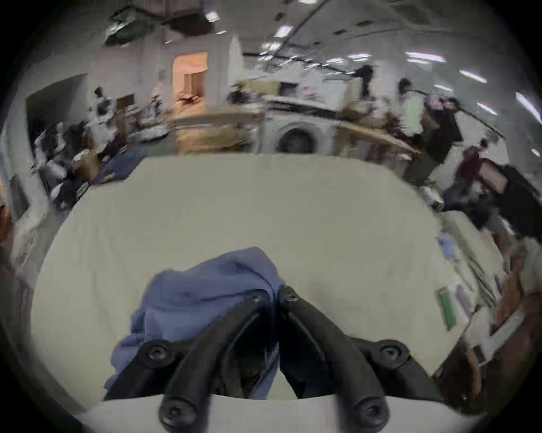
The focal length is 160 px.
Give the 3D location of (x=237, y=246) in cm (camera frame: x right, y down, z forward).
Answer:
(-8.4, 7.3, 39.1)

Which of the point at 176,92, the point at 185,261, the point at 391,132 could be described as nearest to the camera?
the point at 185,261

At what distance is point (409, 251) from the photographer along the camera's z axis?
42.8 centimetres

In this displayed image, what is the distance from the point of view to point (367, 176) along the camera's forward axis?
31.64 inches

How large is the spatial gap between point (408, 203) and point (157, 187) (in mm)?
1215

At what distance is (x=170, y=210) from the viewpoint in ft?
1.48

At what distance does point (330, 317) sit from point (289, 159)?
0.74m

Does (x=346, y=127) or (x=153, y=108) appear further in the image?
(x=153, y=108)

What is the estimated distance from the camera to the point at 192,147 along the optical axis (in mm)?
1204

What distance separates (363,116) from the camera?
122.7cm

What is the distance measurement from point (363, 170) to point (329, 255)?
719 mm

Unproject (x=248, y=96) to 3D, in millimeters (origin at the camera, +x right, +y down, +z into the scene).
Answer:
(-337, -1811, 1962)

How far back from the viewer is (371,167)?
3.082 ft

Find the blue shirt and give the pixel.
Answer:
(204, 296)

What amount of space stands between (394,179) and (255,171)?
0.92 meters

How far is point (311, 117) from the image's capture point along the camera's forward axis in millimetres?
1041

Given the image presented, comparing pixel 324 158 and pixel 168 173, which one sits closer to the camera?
pixel 168 173

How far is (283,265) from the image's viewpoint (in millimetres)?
368
